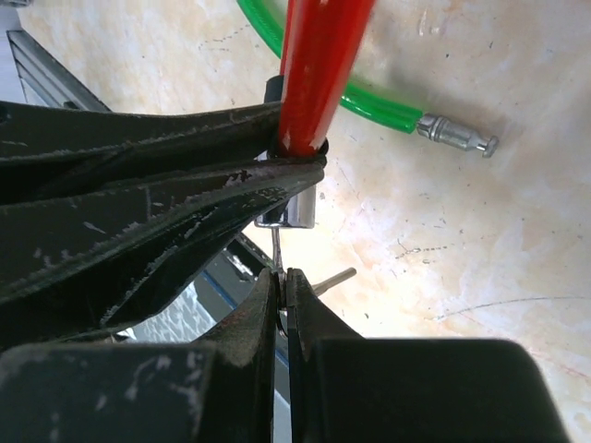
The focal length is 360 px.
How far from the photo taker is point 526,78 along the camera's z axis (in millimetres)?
133

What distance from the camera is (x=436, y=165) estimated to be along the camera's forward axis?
17.0cm

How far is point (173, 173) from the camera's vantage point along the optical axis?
3.34 inches

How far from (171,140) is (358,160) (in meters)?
0.131

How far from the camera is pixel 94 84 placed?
411 mm

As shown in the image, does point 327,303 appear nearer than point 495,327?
No

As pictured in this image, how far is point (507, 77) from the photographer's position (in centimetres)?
13.7

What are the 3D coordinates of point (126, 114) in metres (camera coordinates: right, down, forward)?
(-0.040, -0.026, 0.084)

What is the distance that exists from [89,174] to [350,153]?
0.147m

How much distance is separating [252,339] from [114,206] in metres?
0.040

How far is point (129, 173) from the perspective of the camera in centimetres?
8.3

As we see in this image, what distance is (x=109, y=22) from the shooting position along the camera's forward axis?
0.333 meters

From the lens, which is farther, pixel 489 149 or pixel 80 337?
pixel 489 149

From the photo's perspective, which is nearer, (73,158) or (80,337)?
(73,158)

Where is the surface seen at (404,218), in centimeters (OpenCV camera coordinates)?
(5.8, -0.3, 19.3)

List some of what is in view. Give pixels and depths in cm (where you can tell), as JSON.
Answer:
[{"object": "green cable", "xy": [369, 106]}, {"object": "thin metal key", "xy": [277, 249]}, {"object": "bare metal end pin", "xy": [457, 136], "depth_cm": 14.9}]

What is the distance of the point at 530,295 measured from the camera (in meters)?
0.162

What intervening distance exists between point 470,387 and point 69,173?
3.20 inches
